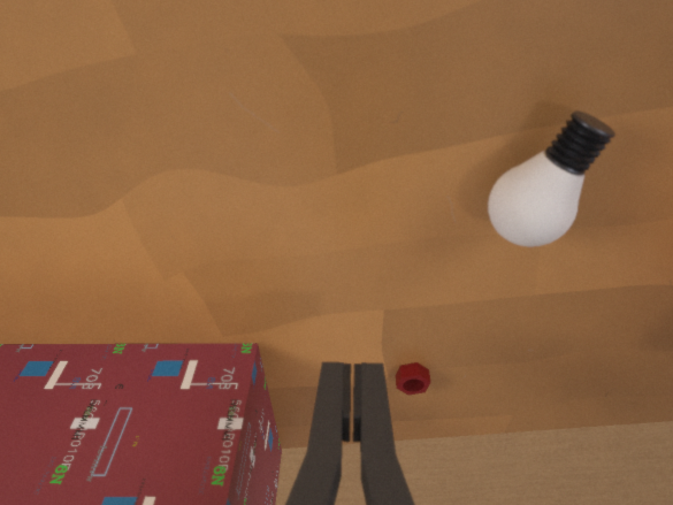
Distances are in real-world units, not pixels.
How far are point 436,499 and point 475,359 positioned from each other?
8.520ft

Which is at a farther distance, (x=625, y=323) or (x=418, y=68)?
(x=625, y=323)

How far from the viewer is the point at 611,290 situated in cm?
16.8

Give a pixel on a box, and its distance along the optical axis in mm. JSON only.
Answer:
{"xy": [122, 442], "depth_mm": 160}

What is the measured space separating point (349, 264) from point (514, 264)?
0.057 metres

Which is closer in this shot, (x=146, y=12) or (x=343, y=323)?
(x=146, y=12)

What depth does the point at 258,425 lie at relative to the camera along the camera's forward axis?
189mm

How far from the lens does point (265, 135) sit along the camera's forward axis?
134 millimetres

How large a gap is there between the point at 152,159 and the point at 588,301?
157 mm

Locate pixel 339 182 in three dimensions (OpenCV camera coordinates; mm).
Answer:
(1, -21, 143)

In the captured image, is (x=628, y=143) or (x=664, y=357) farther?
(x=664, y=357)

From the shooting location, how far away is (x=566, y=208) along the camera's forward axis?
4.81 inches

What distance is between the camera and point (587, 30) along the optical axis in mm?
115

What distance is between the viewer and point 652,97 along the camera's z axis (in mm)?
124

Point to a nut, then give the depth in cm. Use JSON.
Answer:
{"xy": [412, 373], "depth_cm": 19.3}

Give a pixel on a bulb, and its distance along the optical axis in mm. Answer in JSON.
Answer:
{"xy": [548, 184], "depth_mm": 121}

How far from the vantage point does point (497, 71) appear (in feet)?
0.398

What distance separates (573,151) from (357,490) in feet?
8.472

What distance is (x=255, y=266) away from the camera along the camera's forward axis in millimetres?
166

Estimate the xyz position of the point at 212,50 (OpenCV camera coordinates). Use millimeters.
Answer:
(-31, -51, 120)
